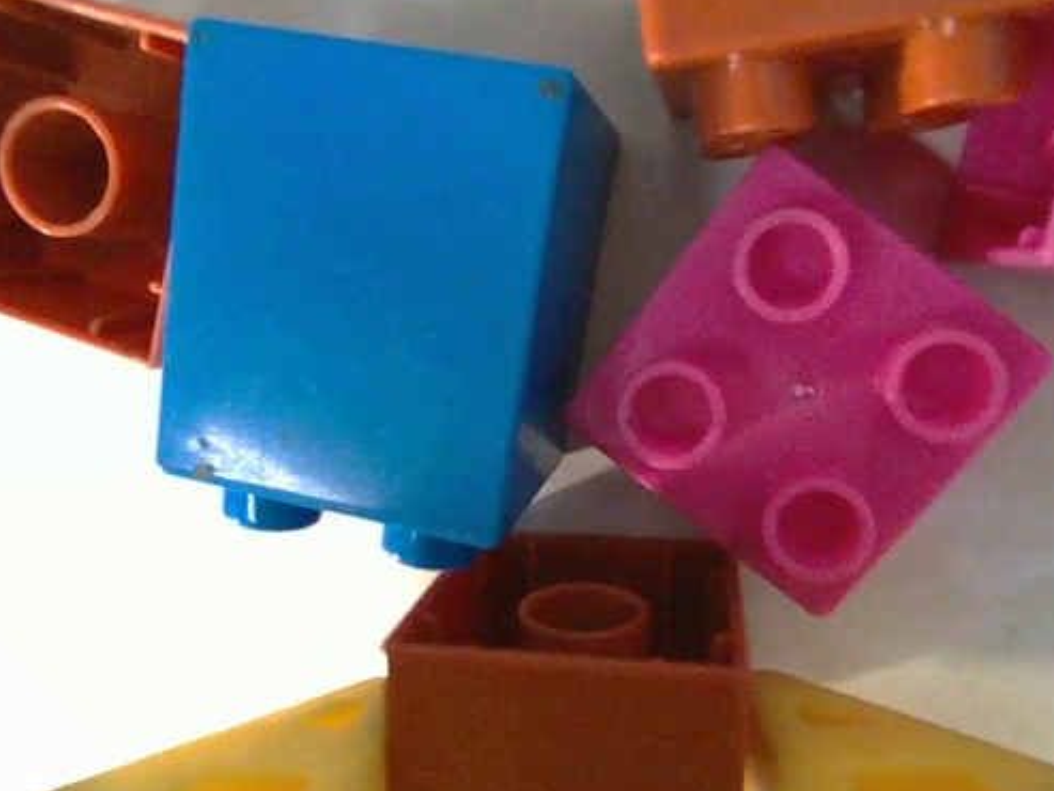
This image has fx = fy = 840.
(1) Camera-to-blue brick at (390, 208) range? Use a full sentence.
Solution: The camera's distance to the blue brick at (390, 208) comes out to 6.6 centimeters.
(2) What does the pink brick at (809, 379) measure across? Use a full sentence.
Solution: From the image, the width of the pink brick at (809, 379) is estimated at 3.0 centimeters.
(3) Length of the straight line joining the pink brick at (809, 379) and the blue brick at (390, 208)? Use a full sentence.
Solution: The pink brick at (809, 379) and the blue brick at (390, 208) are 3.8 centimeters apart.
